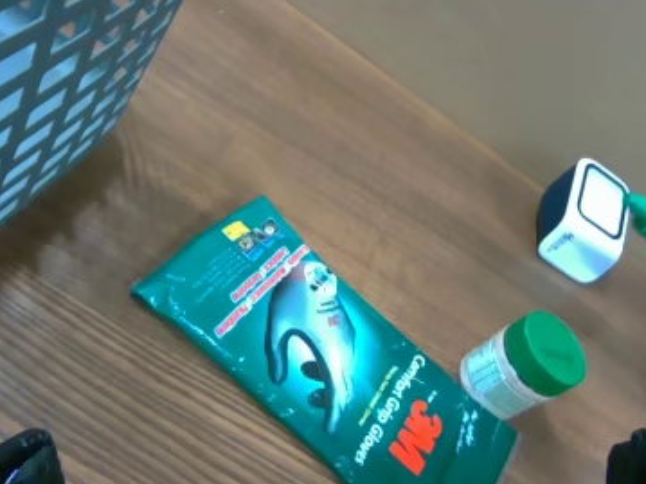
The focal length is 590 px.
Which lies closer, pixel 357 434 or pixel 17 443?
pixel 17 443

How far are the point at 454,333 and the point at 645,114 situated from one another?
1.302 feet

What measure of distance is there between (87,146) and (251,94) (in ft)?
0.68

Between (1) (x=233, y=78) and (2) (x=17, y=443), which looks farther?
(1) (x=233, y=78)

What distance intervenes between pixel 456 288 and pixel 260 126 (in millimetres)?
245

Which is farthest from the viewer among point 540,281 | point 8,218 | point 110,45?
point 540,281

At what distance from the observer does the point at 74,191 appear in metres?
0.42

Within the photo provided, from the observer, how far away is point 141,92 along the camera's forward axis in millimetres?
509

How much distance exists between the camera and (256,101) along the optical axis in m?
0.58

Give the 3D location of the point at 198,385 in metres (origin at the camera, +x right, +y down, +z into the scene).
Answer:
(-0.079, 0.092, 0.376)

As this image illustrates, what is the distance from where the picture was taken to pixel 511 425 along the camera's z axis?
49.7 centimetres

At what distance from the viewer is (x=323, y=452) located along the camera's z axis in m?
0.38

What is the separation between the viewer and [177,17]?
59.7cm

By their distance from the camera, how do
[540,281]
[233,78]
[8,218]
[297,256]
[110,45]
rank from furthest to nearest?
[540,281], [233,78], [297,256], [8,218], [110,45]

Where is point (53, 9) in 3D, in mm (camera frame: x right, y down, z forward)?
(-104, -90, 230)

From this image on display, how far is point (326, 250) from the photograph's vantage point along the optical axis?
0.51 meters

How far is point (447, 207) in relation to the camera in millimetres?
641

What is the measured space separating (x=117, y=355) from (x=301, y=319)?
0.418 ft

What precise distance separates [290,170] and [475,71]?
31.3cm

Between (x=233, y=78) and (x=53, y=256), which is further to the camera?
(x=233, y=78)

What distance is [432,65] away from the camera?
0.73 metres

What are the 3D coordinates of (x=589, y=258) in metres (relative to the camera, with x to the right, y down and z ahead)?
(0.309, 0.019, 0.664)

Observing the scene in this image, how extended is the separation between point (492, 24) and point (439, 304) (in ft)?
1.16
